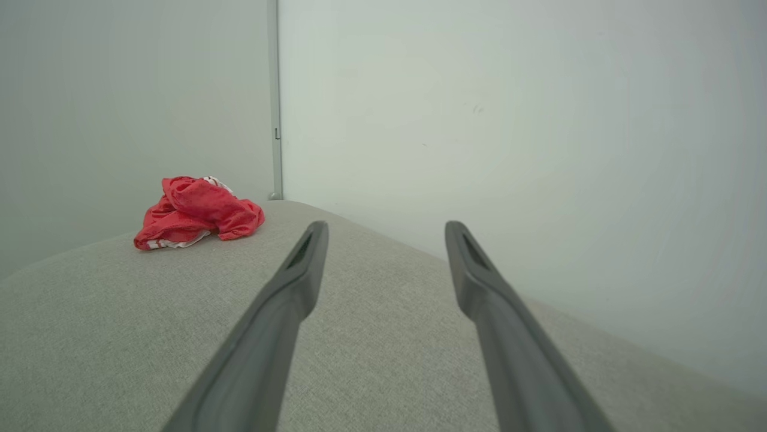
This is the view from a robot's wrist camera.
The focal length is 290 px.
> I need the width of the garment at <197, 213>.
3.9in
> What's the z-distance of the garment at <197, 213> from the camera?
About 17.0in from the camera.
